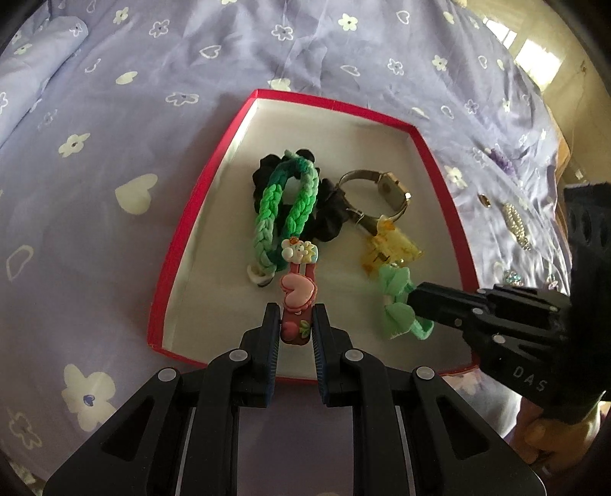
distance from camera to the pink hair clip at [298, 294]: 11.6 cm
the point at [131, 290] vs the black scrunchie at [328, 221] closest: The point at [131, 290]
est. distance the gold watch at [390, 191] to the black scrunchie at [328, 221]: 7.9 cm
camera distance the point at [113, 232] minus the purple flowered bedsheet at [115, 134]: -4.1 cm
